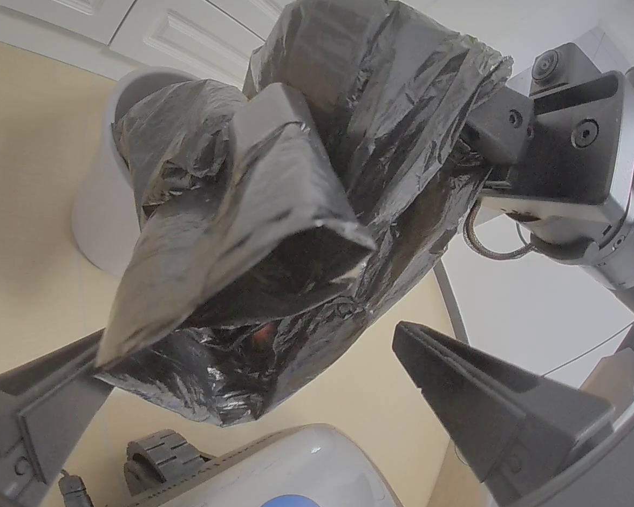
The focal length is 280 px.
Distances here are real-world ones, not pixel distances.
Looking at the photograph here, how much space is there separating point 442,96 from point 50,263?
0.450 meters

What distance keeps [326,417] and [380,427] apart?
0.288 metres

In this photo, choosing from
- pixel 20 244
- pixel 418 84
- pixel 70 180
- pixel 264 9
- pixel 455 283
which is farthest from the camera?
pixel 455 283

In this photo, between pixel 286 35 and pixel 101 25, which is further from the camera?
pixel 101 25

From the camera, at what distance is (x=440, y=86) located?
3.25 inches

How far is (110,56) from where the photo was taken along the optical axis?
34.8 centimetres

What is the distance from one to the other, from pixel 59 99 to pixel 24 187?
19.0cm

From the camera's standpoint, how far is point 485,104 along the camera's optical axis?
88 millimetres

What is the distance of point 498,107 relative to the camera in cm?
8.7

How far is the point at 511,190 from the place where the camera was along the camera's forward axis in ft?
0.335

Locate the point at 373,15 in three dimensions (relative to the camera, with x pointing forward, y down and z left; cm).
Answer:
(8.1, -8.7, -2.5)

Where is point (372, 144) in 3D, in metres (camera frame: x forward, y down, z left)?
(0.088, -0.035, -0.019)

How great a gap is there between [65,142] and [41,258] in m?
0.201

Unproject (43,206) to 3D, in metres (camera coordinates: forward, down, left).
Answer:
(0.276, -0.046, 0.383)

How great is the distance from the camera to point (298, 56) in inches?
3.66

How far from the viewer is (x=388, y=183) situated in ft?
0.299

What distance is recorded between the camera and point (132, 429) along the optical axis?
314 mm

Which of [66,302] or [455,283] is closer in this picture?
[66,302]

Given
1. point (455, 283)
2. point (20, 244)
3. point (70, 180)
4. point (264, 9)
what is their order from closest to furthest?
point (20, 244) → point (70, 180) → point (264, 9) → point (455, 283)

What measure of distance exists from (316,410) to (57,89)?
0.856m

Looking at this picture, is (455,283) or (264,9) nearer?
(264,9)

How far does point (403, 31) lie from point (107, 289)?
45.1 centimetres

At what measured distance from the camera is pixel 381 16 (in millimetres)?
81
